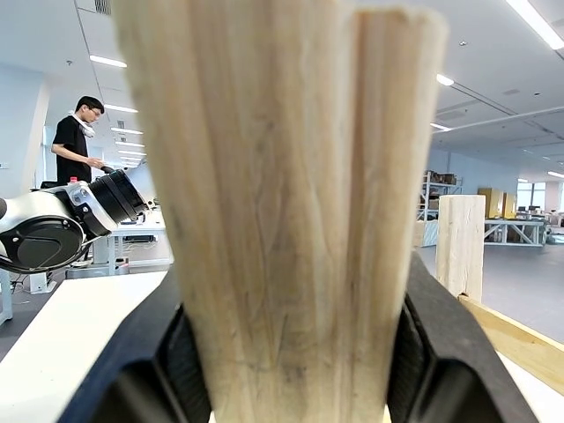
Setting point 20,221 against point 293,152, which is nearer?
point 293,152

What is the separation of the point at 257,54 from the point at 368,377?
0.073 metres

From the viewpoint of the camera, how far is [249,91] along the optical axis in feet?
0.158

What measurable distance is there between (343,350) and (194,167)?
0.052 m

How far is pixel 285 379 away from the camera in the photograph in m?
0.065

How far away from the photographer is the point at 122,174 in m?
0.330

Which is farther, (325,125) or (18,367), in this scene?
(18,367)

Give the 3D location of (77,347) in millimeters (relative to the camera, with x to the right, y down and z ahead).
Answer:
(-334, 191, 412)

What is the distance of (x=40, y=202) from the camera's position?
0.285 metres

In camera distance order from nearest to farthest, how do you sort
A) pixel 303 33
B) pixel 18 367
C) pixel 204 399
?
pixel 303 33 → pixel 204 399 → pixel 18 367

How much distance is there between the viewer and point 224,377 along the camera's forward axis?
2.57 inches

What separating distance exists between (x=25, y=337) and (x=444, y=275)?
2.082 ft

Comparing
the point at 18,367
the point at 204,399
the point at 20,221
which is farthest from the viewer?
the point at 18,367

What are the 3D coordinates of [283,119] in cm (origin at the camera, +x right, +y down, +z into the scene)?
(-0.2, -1.9, 4.9)

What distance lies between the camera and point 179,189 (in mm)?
53

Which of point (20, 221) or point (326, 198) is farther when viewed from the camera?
point (20, 221)

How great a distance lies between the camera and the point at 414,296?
0.197 feet

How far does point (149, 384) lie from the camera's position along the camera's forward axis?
6.4 cm

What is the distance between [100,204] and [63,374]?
0.232 metres

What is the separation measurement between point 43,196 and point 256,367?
0.356 metres

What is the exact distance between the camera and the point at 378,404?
6.6 centimetres

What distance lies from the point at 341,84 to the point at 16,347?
0.602 metres

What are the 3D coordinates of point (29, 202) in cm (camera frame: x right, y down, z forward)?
(-28.0, -2.3, 28.2)
